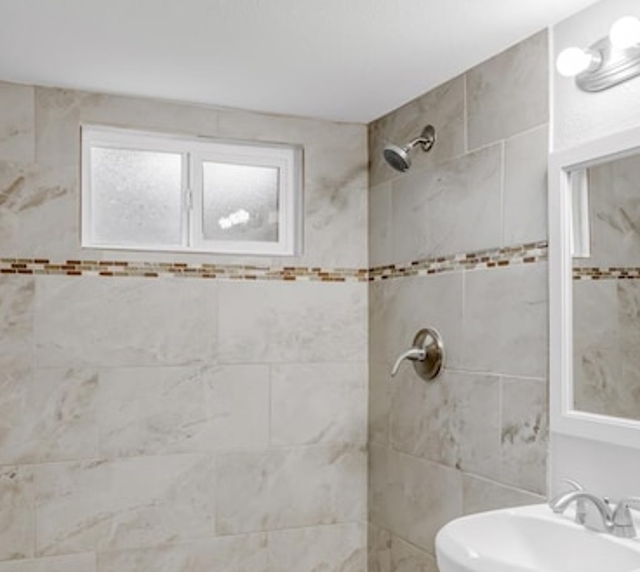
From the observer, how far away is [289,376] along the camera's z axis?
10.2ft

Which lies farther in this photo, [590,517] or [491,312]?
[491,312]

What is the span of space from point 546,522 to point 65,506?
5.69 feet

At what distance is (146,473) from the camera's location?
2.91m

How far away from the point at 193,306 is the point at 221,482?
0.69 metres

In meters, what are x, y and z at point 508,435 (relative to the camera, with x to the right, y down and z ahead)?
(0.58, 0.46, 2.34)

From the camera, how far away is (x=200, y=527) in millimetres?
2969

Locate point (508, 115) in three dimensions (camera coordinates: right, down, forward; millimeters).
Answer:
(585, -526, 2388)

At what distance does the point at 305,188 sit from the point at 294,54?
776 millimetres

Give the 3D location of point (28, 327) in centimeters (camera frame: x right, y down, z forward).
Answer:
(-102, 15, 278)

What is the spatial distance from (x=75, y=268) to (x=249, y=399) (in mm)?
810

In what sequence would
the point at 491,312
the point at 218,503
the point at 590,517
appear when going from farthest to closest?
the point at 218,503 → the point at 491,312 → the point at 590,517

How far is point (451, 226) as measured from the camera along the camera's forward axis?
2677mm

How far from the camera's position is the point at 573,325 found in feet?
6.83

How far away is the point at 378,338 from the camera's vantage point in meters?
3.16

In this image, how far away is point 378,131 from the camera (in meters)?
3.22

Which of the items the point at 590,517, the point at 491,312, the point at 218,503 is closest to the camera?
the point at 590,517

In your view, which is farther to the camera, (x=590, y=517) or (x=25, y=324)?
(x=25, y=324)

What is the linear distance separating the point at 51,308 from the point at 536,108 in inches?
70.4

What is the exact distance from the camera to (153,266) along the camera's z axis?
296cm

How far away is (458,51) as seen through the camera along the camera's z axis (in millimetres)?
2439

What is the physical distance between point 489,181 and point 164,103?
1316mm

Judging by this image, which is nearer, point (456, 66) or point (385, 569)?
point (456, 66)
